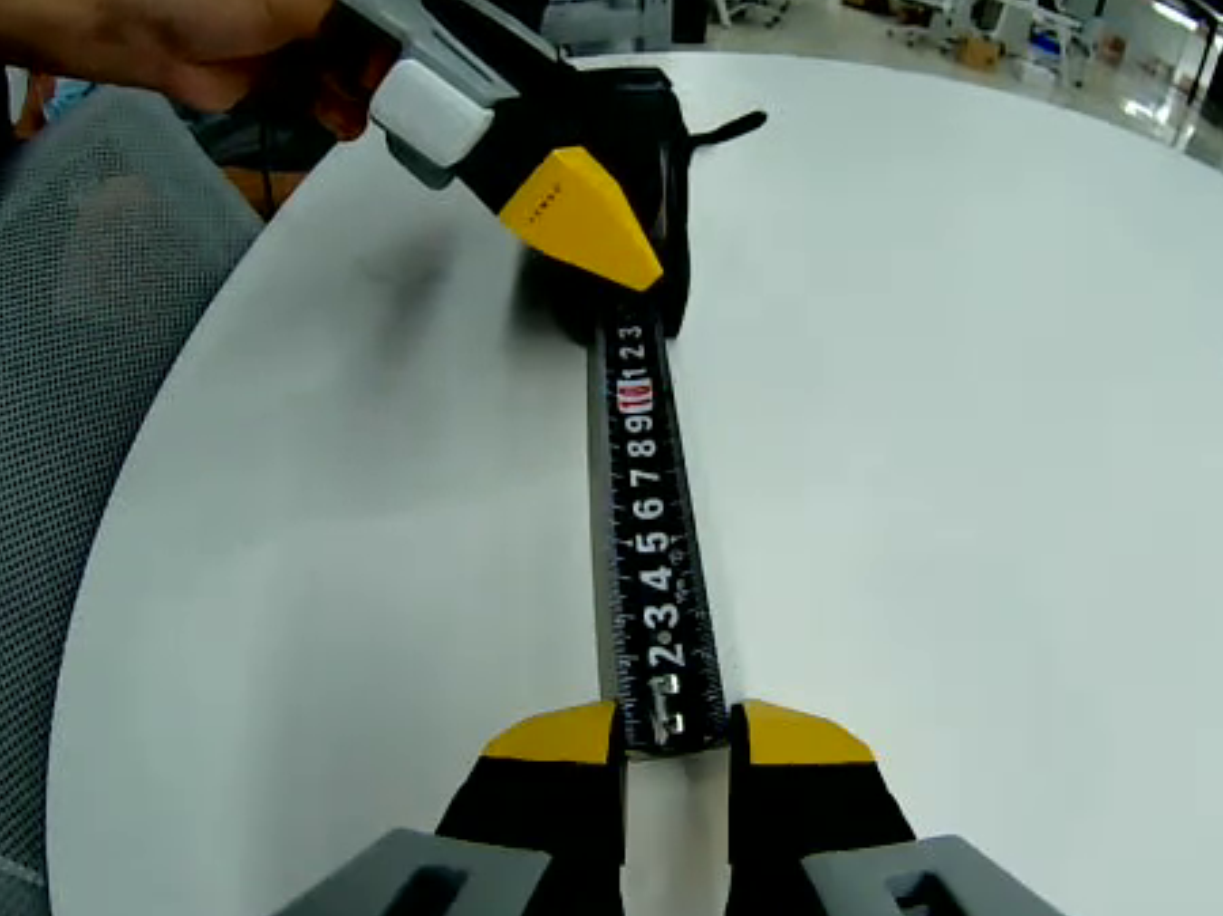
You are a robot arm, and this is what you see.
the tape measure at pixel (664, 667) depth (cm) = 12
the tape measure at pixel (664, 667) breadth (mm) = 24
